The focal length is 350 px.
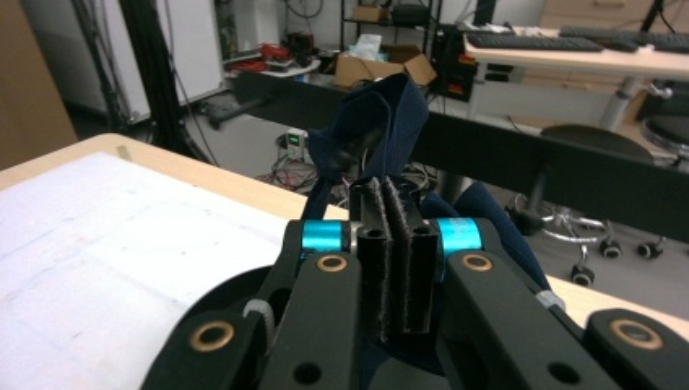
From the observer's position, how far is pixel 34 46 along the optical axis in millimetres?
1503

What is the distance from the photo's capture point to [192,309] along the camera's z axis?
254 millimetres

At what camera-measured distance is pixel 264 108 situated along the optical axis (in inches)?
7.44

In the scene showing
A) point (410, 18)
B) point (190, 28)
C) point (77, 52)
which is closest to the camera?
point (77, 52)

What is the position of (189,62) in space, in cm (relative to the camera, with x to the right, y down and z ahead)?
(-101.4, -86.7, 230.6)

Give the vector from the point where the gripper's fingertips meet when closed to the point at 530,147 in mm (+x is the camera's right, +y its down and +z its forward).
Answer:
(62, -25, 22)

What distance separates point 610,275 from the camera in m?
1.275

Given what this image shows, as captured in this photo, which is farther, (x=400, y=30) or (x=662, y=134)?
(x=400, y=30)

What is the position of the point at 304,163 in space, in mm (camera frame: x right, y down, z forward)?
(-212, -169, 1915)

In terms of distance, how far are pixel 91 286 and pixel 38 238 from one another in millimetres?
110

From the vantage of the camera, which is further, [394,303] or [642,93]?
[642,93]

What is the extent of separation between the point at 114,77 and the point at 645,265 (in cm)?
197.3

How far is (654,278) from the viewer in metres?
1.266

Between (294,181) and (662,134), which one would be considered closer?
(662,134)

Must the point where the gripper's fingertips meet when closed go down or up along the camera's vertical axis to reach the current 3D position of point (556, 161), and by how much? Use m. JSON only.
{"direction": "up", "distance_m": 0.019}

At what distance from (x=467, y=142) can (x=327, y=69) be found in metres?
2.877

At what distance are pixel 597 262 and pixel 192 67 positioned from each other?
2.462 m

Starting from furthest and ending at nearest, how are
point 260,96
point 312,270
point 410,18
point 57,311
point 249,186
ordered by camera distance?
point 410,18, point 249,186, point 57,311, point 260,96, point 312,270

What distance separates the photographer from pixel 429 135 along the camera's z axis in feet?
0.503

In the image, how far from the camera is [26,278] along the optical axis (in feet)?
1.028

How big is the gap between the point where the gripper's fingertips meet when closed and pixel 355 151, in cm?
4.0

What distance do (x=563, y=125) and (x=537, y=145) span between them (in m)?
1.249

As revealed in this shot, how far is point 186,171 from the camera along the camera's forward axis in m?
0.506

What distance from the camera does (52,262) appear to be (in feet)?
1.083

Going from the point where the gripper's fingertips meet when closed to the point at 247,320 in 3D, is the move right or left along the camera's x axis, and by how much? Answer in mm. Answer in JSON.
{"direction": "left", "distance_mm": 25}

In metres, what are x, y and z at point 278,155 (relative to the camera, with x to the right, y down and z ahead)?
(-0.368, -0.223, 1.998)
